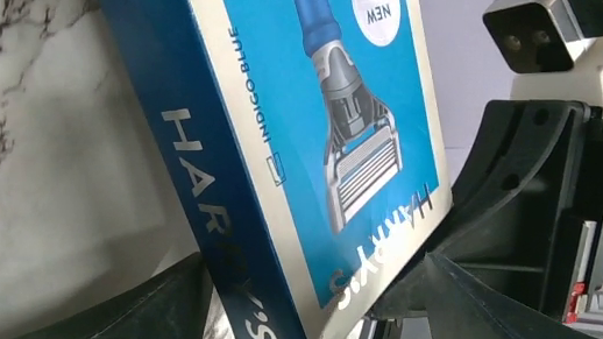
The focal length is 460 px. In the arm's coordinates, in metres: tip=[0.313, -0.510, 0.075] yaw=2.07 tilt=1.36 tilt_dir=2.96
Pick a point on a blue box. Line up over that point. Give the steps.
Blue box: at (270, 36)
Spot straight below the gripper: (317, 263)
Offset right in the image ≈ -0.035 m
Offset up in the image ≈ 0.063 m
Image right, in the arm's axes = (cos(yaw), sin(yaw)) = (cos(2.07), sin(2.07)) = (-0.479, 0.878)
Image up, in the arm's axes = (-sin(yaw), cos(yaw)) = (-0.878, -0.479)
Move = offset right · image right + offset up · image up = -0.035 · (-0.479, 0.878) + 0.063 · (-0.878, -0.479) = (-0.039, -0.061) m
Goal = tip + move = (0.313, -0.510) + (-0.039, -0.061) = (0.274, -0.571) m
Length of the move = √((-0.039)² + (-0.061)²) = 0.072 m
Lined up before moving (within 0.02 m)? 0.072 ≥ 0.02, so no
